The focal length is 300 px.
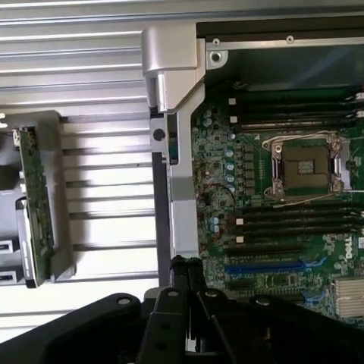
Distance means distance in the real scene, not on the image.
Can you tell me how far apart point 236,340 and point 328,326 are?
0.103 feet

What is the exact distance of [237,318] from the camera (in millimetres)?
89

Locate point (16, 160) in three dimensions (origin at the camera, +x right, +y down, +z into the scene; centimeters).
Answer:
(-20.0, -2.6, 34.8)

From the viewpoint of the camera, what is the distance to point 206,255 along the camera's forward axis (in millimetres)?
358

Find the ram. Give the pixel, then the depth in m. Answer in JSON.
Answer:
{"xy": [300, 221], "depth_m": 0.362}

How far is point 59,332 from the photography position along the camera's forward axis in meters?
0.080

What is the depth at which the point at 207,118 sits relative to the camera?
354mm

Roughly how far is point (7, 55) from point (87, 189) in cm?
19.1

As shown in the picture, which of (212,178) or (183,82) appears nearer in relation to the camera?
(183,82)

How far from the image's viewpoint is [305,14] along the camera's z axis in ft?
1.208

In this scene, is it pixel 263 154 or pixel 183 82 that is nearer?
pixel 183 82

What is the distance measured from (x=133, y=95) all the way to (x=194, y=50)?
0.176 meters

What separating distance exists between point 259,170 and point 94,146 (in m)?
0.201

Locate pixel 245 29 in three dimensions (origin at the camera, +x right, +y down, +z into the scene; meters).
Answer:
(0.043, -0.103, 0.204)

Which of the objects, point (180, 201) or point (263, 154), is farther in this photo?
point (263, 154)

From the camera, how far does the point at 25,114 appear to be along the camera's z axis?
13.82 inches

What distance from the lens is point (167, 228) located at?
0.354 m

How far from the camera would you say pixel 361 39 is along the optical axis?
0.714 feet
